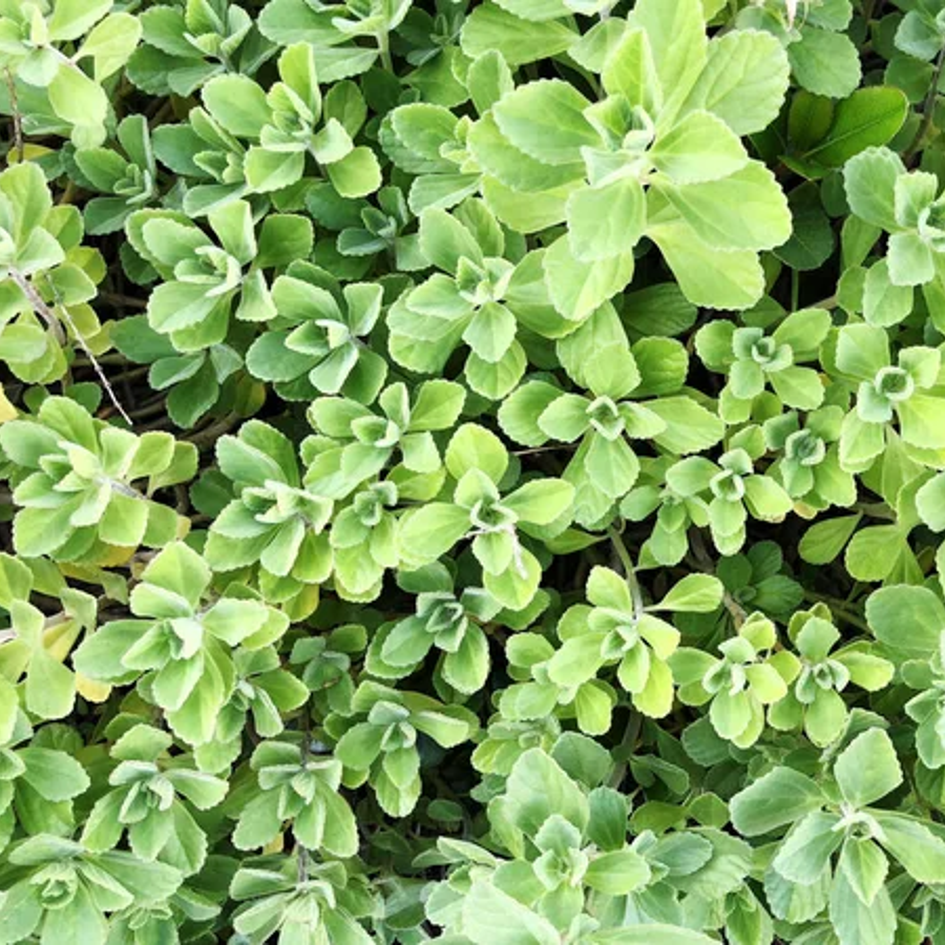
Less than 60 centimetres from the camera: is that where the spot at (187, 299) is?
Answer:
Yes
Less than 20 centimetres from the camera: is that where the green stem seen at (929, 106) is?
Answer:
No
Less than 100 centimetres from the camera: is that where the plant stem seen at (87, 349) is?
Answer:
Yes
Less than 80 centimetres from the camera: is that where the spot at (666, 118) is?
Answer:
Yes
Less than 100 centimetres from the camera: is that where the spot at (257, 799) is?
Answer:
Yes
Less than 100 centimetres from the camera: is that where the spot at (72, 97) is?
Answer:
Yes
